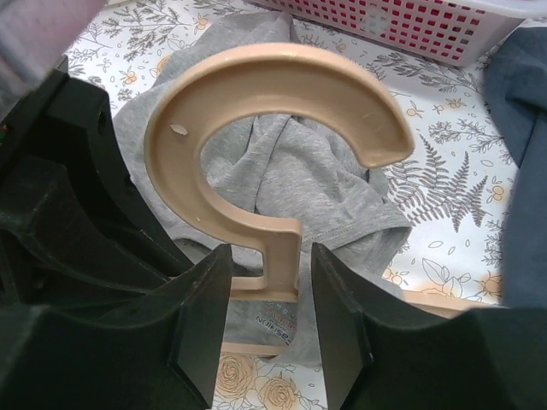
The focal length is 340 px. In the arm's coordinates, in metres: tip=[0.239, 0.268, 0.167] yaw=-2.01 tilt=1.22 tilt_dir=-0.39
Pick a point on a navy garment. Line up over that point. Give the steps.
Navy garment: pixel (515, 94)
Going straight down, the gripper lands at: (270, 251)
Error right in the image ≈ 0.206 m
Error up in the image ≈ 0.172 m
Image right, in the arm's axes = (cos(yaw), sin(yaw)) = (cos(-2.01), sin(-2.01)) = (-0.425, -0.905)
Image up, in the arm's axes = (-sin(yaw), cos(yaw)) = (0.905, -0.425)
Move = error right * image right + error up * image up = 0.206 * (-0.425, -0.905) + 0.172 * (0.905, -0.425) = (0.068, -0.260) m
Goal = tip + move = (0.239, 0.268) + (0.068, -0.260) = (0.307, 0.008) m
Length of the move = sqrt(0.068^2 + (-0.260)^2) = 0.269 m
Already lined up (within 0.02 m)? 0.269 >= 0.02, so no
